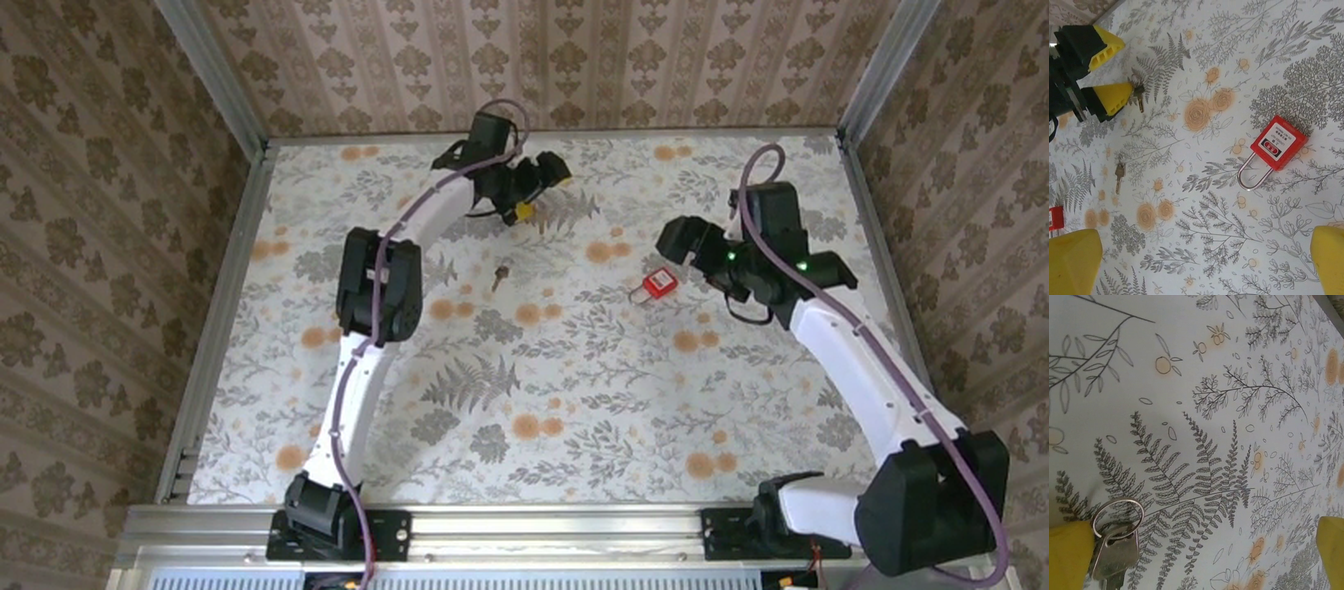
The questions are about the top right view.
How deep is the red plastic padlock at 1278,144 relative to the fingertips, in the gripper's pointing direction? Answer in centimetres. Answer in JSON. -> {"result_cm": 15.2}
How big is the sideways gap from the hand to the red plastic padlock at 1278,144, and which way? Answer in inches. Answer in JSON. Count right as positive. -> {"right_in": 3.0}
